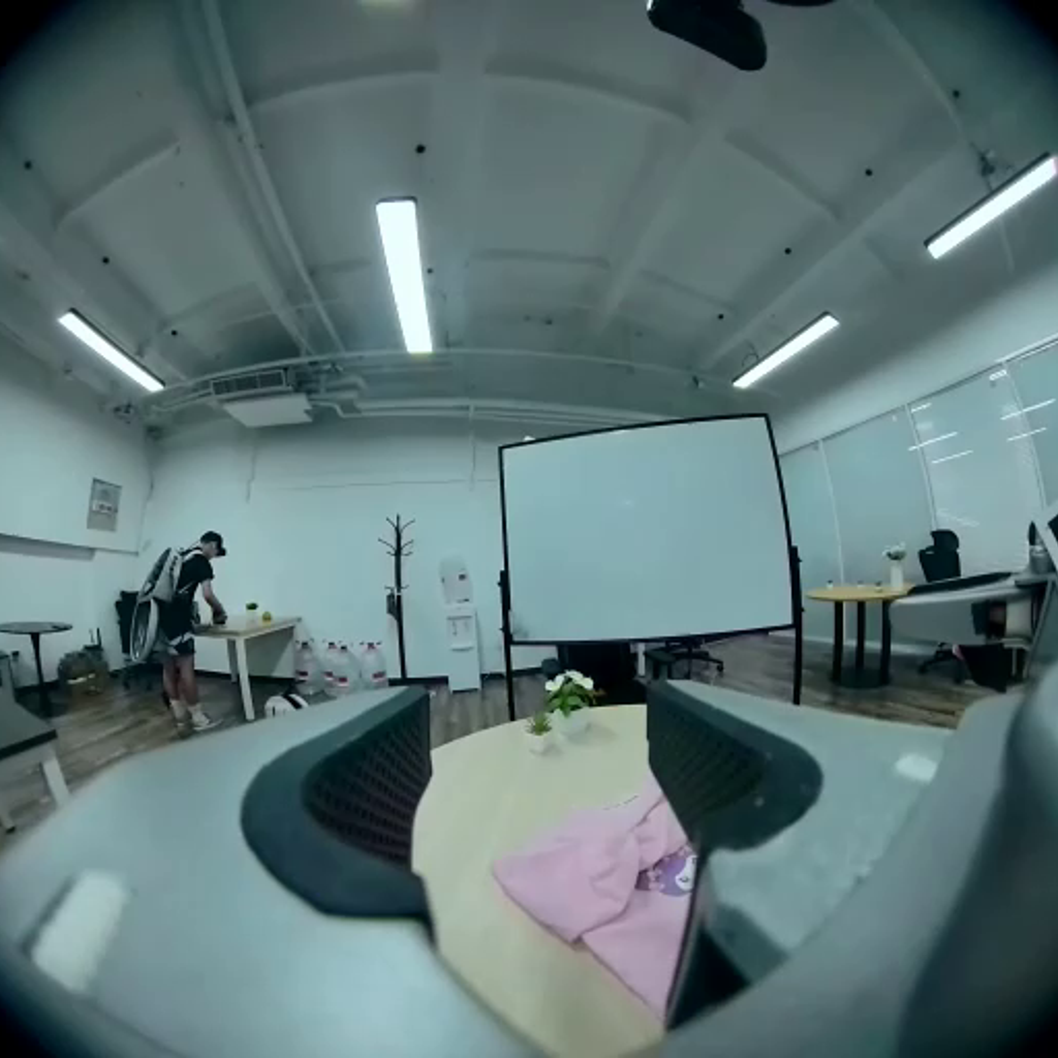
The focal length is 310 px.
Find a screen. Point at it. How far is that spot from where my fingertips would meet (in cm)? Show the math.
Where the fingertips would meet: at (560, 677), depth ≈ 11.0 cm
Screen: at (643, 527), depth ≈ 122.0 cm
Forward = object depth - fingertip depth = 122.0 - 11.0 = 111.0 cm
Right of the fingertips ≈ 41.2 cm
Down from the fingertips ≈ -7.9 cm
Straight-line distance = sqrt(forward^2 + right^2 + down^2) = sqrt(111.0^2 + 41.2^2 + (-7.9)^2) = 118.7 cm
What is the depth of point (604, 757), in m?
0.558
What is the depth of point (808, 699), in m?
1.747
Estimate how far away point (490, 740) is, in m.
0.656
